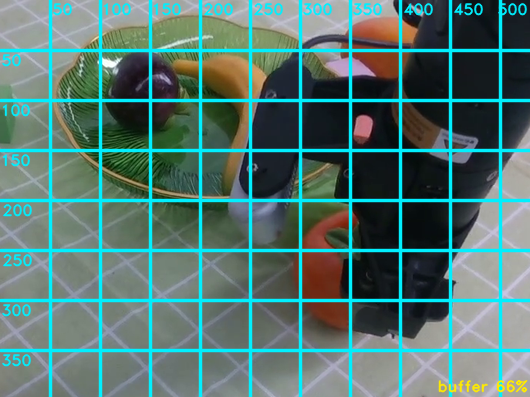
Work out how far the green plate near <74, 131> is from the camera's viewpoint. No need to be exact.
23 inches
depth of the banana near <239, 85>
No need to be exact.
23 inches
